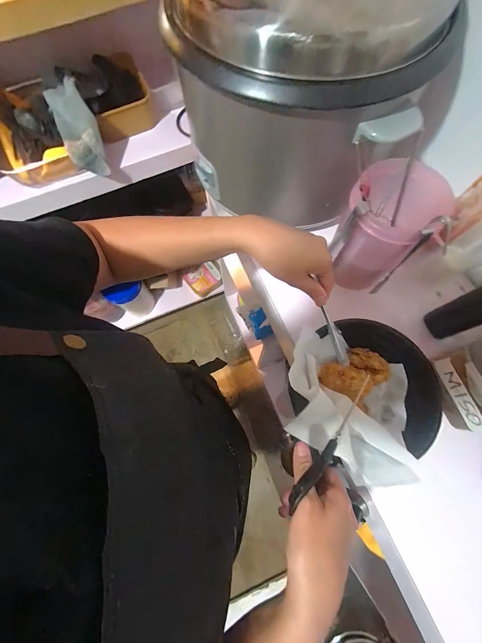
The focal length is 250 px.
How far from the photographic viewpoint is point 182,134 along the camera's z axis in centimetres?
62.8

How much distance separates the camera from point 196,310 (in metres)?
1.404

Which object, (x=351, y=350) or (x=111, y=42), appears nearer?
(x=351, y=350)

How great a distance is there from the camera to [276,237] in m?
0.266

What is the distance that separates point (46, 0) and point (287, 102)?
0.471 metres

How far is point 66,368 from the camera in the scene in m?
0.180

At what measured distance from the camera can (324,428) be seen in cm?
31.5

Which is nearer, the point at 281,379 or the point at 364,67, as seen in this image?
the point at 364,67

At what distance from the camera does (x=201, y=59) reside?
0.912 ft

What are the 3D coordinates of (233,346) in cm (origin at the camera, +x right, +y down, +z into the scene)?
(-3.9, 12.8, 133.4)

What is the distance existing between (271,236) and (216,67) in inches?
7.67

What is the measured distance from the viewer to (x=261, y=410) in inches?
48.35

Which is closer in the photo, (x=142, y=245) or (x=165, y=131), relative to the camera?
(x=142, y=245)

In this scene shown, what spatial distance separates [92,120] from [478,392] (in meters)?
0.835

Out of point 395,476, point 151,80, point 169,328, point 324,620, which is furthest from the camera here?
point 169,328

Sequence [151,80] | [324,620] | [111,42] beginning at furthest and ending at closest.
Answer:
[151,80], [111,42], [324,620]

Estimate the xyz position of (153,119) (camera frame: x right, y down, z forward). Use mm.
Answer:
(-219, -506, 640)

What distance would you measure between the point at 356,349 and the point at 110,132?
0.727 meters

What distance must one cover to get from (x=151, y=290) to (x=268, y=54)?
111.2 cm

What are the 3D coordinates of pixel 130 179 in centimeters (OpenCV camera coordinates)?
(-28.3, -36.2, 65.0)

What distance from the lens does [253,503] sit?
1.104 m

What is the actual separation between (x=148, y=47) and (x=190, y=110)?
0.306m

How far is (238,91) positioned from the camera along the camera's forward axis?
0.909ft
